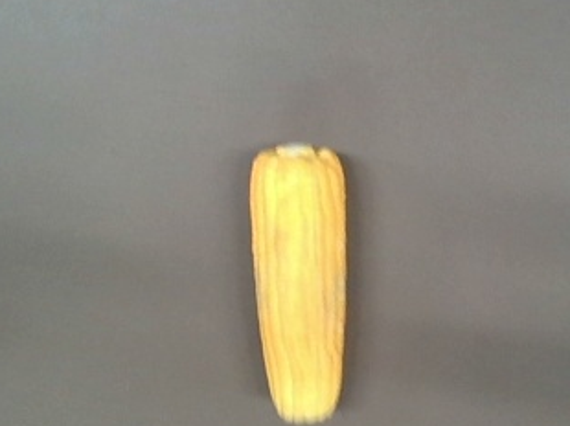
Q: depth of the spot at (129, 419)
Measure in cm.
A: roughly 45.6 cm
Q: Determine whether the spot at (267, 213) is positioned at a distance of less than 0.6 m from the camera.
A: yes
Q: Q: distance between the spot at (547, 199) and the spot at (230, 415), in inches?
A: roughly 9.1 in
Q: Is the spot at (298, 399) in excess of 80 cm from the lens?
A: no
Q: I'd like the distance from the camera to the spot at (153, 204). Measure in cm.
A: roughly 42.5 cm
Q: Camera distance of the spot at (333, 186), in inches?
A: roughly 14.6 in
